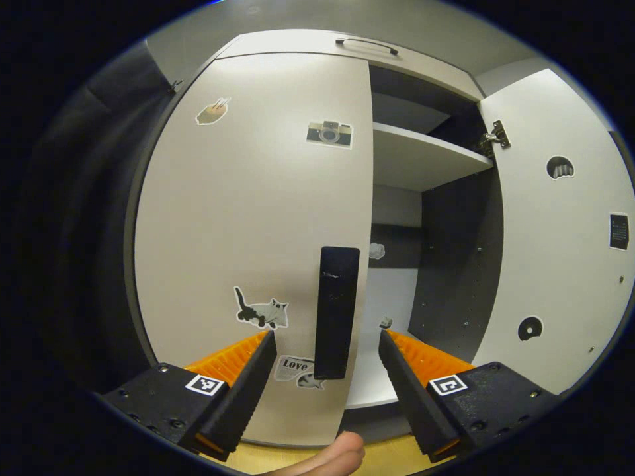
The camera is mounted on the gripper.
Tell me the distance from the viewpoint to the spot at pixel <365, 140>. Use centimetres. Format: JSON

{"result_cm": 20.2}

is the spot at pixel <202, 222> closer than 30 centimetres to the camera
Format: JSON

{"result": true}

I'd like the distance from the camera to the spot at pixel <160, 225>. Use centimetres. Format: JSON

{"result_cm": 18.3}

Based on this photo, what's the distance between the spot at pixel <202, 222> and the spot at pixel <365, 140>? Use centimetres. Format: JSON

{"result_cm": 19.3}

